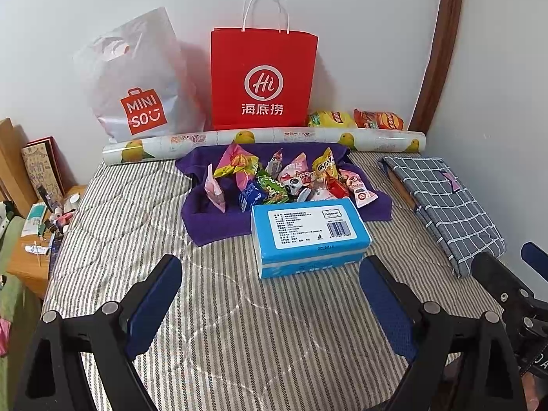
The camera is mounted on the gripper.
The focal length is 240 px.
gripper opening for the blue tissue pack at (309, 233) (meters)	0.098
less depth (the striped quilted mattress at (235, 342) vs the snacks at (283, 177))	striped quilted mattress
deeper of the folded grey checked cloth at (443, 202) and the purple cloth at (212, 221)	folded grey checked cloth
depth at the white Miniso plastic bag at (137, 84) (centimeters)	39.7
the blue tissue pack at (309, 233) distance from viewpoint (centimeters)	30.9
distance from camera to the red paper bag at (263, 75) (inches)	18.7
